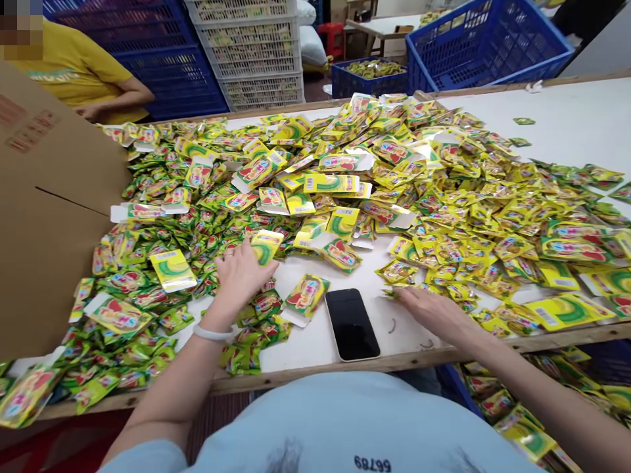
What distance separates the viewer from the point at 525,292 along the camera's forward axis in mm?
441

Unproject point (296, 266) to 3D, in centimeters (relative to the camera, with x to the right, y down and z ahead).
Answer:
(-4.4, 8.9, 47.4)

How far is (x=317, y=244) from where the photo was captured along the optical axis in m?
0.426

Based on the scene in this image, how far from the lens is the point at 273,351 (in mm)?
380

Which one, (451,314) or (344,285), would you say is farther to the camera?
(344,285)

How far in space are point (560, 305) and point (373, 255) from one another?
1.116 feet

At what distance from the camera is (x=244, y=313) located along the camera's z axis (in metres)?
0.406

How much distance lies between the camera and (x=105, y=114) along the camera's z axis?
35.50 inches

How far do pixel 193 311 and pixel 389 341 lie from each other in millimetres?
384

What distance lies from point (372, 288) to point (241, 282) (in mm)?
260

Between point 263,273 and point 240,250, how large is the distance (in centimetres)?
7.3

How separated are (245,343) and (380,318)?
0.254m

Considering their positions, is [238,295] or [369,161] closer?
[238,295]

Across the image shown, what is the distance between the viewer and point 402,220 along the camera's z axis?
0.456 meters

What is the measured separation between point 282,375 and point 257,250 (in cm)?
27.4

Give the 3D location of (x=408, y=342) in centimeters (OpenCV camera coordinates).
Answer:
(16.5, 24.9, 38.0)

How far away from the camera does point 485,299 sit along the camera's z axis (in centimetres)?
41.5

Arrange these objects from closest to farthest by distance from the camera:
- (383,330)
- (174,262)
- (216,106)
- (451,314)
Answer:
(451,314)
(383,330)
(174,262)
(216,106)

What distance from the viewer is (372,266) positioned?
1.525 feet

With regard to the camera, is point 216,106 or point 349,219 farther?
point 216,106

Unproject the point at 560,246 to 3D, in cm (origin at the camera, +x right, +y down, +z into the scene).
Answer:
(48.2, 2.6, 42.9)

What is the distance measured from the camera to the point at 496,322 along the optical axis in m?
0.387

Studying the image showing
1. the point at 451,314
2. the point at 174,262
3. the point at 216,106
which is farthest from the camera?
the point at 216,106
